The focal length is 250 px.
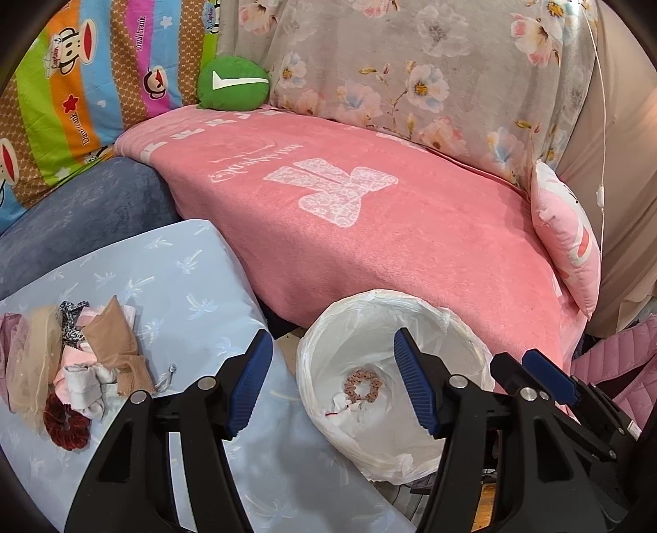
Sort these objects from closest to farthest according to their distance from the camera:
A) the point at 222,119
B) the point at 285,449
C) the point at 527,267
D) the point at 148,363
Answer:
1. the point at 285,449
2. the point at 148,363
3. the point at 527,267
4. the point at 222,119

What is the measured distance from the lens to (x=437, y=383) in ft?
0.263

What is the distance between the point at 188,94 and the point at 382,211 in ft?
3.546

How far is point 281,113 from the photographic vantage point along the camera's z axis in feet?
3.064

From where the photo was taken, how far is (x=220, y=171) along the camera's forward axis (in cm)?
47.5

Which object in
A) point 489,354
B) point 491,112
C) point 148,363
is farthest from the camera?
point 491,112

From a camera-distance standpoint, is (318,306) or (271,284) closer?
(318,306)

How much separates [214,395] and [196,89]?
1.303 m

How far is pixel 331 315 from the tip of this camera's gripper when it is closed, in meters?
0.174

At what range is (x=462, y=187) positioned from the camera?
0.622 metres

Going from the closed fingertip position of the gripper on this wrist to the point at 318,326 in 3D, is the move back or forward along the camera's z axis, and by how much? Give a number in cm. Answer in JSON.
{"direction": "forward", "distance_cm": 15.7}

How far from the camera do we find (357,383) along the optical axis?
1.513 ft

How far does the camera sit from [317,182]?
19.41 inches

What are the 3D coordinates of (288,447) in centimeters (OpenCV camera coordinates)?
(-4.5, 17.8, 20.2)

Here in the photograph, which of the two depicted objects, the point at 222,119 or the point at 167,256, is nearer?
the point at 167,256

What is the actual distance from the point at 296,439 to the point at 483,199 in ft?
2.277

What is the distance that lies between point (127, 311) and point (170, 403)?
0.273 m

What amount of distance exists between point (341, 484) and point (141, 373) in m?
0.236

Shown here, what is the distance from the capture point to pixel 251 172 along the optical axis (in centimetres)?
48.2

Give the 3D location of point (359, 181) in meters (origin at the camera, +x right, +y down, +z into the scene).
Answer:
(0.057, -0.192, 0.532)

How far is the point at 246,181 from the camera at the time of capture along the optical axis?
45.3 centimetres

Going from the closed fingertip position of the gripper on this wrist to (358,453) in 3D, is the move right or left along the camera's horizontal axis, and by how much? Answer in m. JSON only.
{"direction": "right", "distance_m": 0.024}

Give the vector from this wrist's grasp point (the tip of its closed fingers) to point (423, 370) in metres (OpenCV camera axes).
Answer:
(0.035, 0.005, -0.042)

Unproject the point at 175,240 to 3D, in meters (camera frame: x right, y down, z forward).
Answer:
(-0.277, -0.049, 0.377)

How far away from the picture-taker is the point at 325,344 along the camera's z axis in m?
0.323

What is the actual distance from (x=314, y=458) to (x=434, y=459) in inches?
4.97

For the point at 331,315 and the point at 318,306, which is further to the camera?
the point at 318,306
